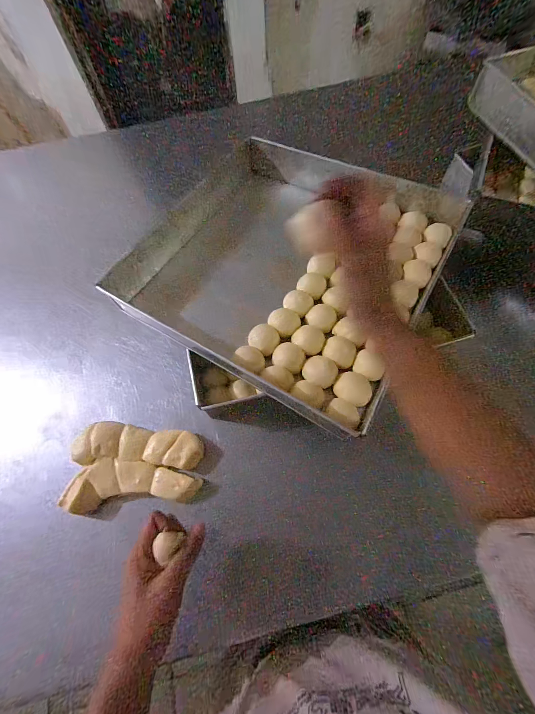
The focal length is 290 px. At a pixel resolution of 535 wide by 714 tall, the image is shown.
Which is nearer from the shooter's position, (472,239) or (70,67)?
(472,239)

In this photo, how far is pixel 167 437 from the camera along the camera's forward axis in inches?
16.30

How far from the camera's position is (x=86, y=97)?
1695 millimetres

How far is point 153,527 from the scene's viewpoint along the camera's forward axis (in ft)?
0.958

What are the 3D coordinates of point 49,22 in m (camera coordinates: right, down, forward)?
(-1.114, -1.707, 1.484)

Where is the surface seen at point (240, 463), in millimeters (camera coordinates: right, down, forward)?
(-37, 149, 408)

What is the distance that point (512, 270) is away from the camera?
0.519 meters

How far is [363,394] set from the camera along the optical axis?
36.2cm

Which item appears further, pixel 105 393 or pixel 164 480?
pixel 105 393

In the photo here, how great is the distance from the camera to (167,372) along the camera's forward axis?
19.10 inches

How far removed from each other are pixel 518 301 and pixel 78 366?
78.7cm

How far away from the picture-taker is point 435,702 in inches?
8.08

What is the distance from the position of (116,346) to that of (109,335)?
2.8 centimetres

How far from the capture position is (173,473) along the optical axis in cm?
39.3

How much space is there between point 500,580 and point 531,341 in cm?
47.3

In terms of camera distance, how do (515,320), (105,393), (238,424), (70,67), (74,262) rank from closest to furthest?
(238,424) → (105,393) → (515,320) → (74,262) → (70,67)

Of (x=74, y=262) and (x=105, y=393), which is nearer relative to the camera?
(x=105, y=393)

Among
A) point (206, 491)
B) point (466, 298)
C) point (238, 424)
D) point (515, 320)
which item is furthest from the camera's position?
point (466, 298)

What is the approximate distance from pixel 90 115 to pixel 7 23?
1.392 ft

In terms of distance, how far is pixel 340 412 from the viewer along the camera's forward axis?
0.357m

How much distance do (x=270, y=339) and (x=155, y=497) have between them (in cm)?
26.3

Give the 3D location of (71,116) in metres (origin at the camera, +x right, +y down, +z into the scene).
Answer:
(-1.155, -1.421, 1.715)

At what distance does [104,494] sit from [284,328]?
0.332 metres
